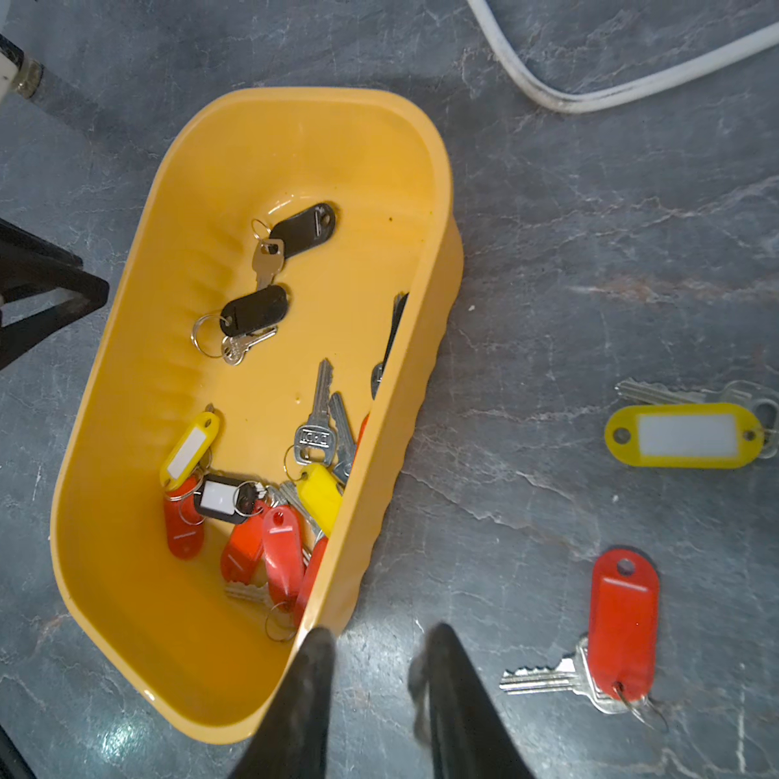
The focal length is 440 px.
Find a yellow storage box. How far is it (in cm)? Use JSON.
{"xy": [277, 150], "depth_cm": 22.4}
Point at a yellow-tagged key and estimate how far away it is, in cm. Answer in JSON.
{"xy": [692, 433], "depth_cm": 16.1}
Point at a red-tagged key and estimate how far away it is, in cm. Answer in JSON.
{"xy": [623, 577], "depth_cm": 16.4}
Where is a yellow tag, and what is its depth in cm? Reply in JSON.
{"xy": [321, 496], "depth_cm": 21.9}
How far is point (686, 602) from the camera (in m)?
0.157
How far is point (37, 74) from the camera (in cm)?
43.3
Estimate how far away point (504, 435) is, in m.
0.193
